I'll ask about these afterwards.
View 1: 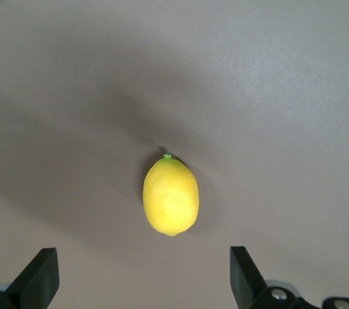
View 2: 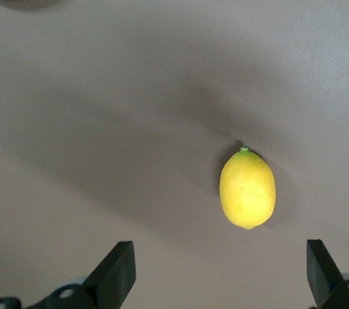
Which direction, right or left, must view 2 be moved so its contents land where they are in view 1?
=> Left.
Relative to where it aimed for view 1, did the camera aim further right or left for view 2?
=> Left.
